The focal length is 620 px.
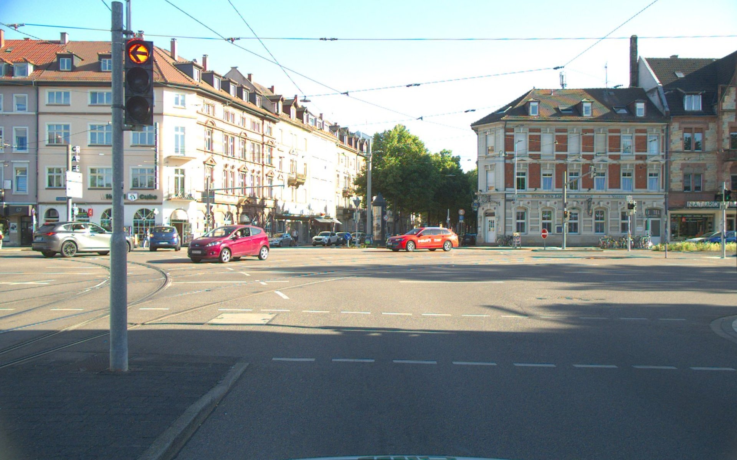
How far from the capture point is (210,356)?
7.01 meters

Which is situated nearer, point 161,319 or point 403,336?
point 403,336

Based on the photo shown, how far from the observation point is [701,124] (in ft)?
191

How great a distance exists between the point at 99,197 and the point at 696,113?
56.2m

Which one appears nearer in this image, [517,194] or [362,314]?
[362,314]

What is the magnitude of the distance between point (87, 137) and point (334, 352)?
5677 cm

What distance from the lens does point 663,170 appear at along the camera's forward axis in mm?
58179

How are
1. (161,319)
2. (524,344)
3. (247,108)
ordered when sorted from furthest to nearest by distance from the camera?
(247,108)
(161,319)
(524,344)

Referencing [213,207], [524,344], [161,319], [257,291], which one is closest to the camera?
[524,344]

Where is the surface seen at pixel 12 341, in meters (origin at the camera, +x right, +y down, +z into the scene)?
(-4.48, 1.37, 7.68)

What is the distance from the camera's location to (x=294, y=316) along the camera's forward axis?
1007 centimetres

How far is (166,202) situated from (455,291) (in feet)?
157

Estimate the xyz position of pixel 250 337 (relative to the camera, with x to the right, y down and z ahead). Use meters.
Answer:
(-1.64, 1.40, 8.16)

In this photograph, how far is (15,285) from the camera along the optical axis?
1508 centimetres

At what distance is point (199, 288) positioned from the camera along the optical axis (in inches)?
572

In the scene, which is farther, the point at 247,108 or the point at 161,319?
the point at 247,108

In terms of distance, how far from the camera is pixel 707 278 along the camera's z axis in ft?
61.1

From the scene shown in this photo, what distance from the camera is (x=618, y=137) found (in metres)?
58.2

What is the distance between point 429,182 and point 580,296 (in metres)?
55.9

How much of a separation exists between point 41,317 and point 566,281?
1314 cm

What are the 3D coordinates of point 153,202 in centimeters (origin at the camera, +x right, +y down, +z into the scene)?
(-2037, -207, 5714)

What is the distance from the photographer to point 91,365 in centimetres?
638

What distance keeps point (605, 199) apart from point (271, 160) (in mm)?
38742
